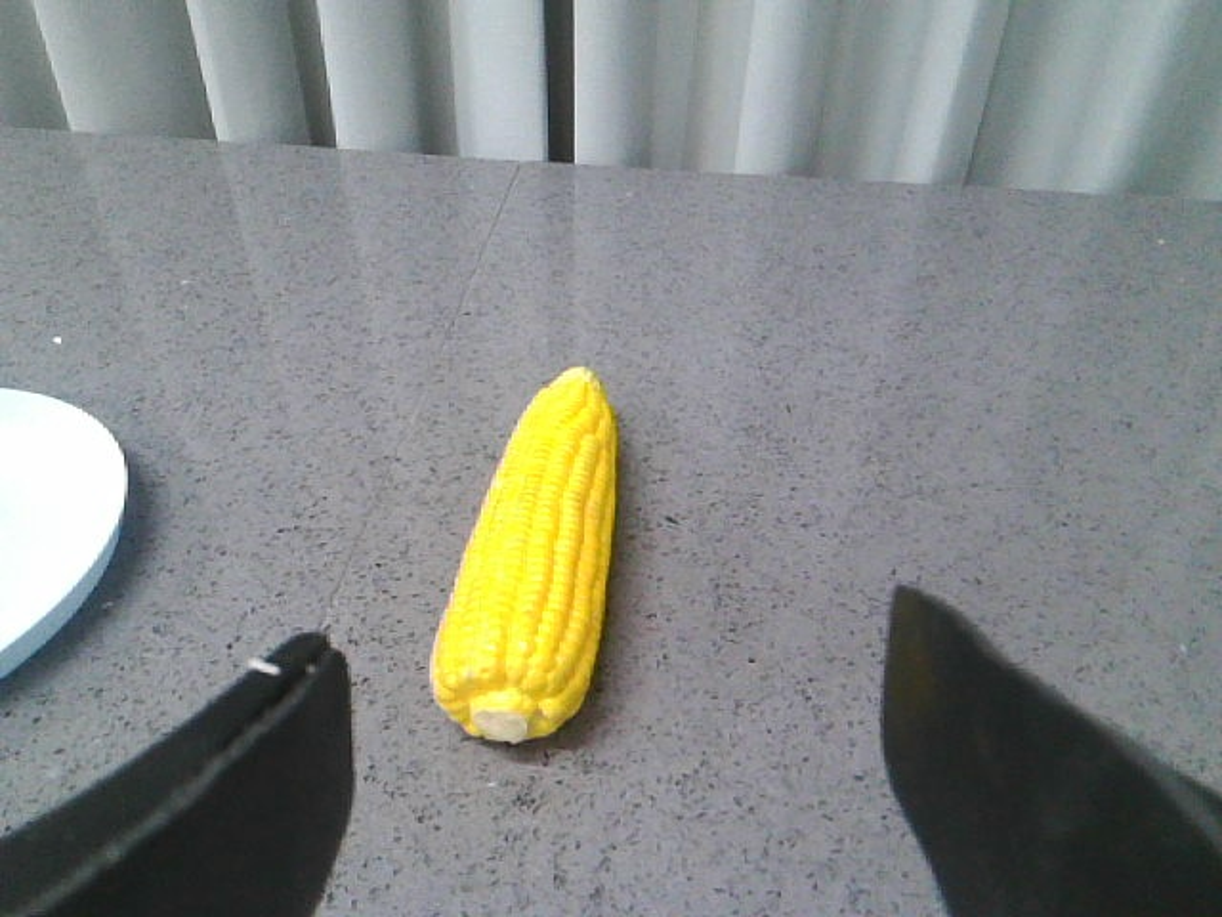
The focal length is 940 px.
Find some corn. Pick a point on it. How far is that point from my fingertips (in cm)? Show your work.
Where the fingertips would meet: pixel (629, 694), depth ≈ 11.7 cm
Corn: pixel (516, 648), depth ≈ 27.9 cm
Forward = object depth - fingertip depth = 27.9 - 11.7 = 16.2 cm
Right of the fingertips ≈ -2.9 cm
Down from the fingertips ≈ 3.1 cm
Total distance = √(forward² + right² + down²) = √(16.2² + (-2.9)² + 3.1²) = 16.7 cm
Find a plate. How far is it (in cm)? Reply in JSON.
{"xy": [62, 459], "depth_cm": 39.0}
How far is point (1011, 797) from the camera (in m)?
0.086
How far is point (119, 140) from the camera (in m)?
0.681
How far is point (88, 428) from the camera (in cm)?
39.1
